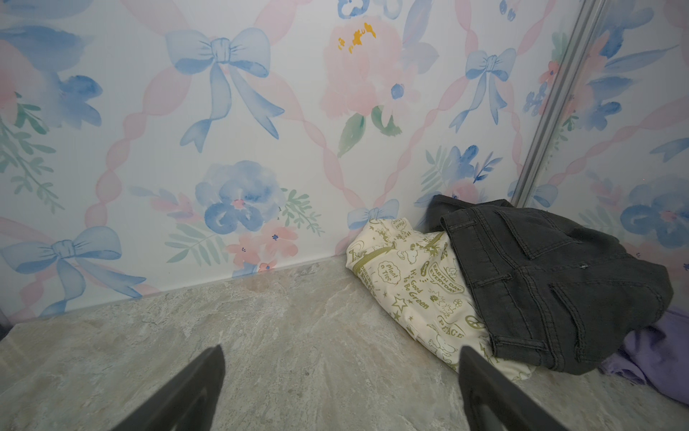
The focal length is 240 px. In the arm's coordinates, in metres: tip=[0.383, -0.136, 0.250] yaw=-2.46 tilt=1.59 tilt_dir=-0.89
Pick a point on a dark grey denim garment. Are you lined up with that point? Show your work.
Dark grey denim garment: at (563, 293)
Where the gripper would land if it went straight down: below the image
Error right in the image ≈ 0.342 m
Error up in the image ≈ 0.213 m
Image right, in the arm's axes = (cos(yaw), sin(yaw)) = (cos(-2.46), sin(-2.46)) = (-0.777, -0.630)
Image up, in the arm's axes = (-sin(yaw), cos(yaw)) = (0.630, -0.777)
Move = error right × image right + error up × image up = 0.342 × (-0.777, -0.630) + 0.213 × (0.630, -0.777) = (-0.132, -0.381) m
Target = tip + move = (0.383, -0.136) + (-0.132, -0.381) = (0.251, -0.517) m
Distance to move = √((-0.132)² + (-0.381)²) = 0.403 m
Lined up (within 0.02 m)? 0.403 ≥ 0.02, so no
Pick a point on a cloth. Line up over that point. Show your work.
Cloth: at (403, 262)
Where the gripper would land if it went straight down: below the image
Error right in the image ≈ 0.127 m
Error up in the image ≈ 0.309 m
Image right, in the arm's axes = (cos(yaw), sin(yaw)) = (cos(-2.46), sin(-2.46)) = (-0.777, -0.630)
Image up, in the arm's axes = (-sin(yaw), cos(yaw)) = (0.630, -0.777)
Move = error right × image right + error up × image up = 0.127 × (-0.777, -0.630) + 0.309 × (0.630, -0.777) = (0.096, -0.320) m
Target = tip + move = (0.383, -0.136) + (0.096, -0.320) = (0.479, -0.456) m
Distance to move = √(0.096² + (-0.320)²) = 0.334 m
Lined up to begin with (within 0.02 m)? 0.334 ≥ 0.02, so no
